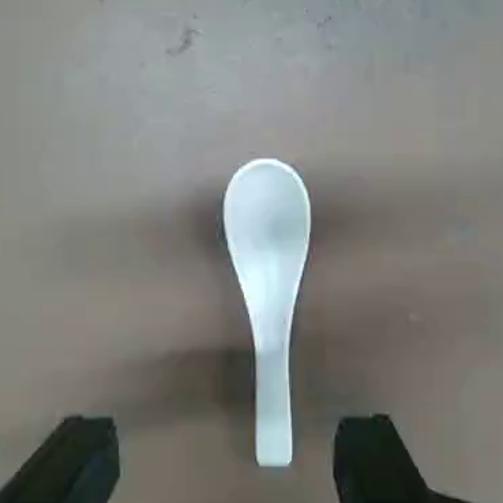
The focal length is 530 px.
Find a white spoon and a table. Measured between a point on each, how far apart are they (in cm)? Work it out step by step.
White spoon: pixel (270, 301), depth ≈ 23.3 cm
Table: pixel (30, 274), depth ≈ 23.3 cm
Offset in the image plane ≈ 10.7 cm
Depth offset = 23.3 − 23.3 = 0.0 cm
Straight-line distance = √(offset in the image plane² + depth offset²) = √(10.7² + 0.0²) = 10.7 cm
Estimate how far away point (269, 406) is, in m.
0.243
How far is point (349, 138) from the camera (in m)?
0.224
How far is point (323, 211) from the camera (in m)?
0.230
